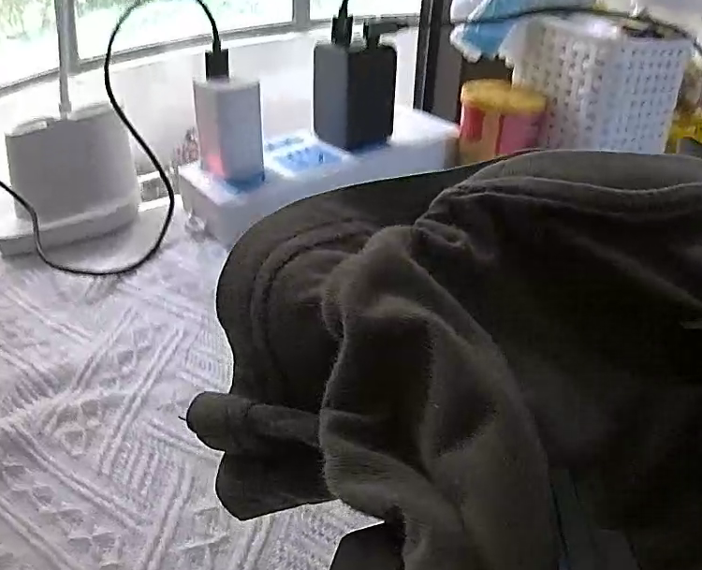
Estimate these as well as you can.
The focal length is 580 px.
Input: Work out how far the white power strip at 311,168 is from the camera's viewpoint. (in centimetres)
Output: roughly 34.3 centimetres
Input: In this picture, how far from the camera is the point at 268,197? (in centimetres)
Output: roughly 32.5 centimetres
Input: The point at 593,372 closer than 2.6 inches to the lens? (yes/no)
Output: no
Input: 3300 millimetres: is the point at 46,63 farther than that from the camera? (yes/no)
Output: no
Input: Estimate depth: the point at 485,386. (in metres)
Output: roughly 0.106 metres
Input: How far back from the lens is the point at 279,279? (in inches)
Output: roughly 5.5 inches
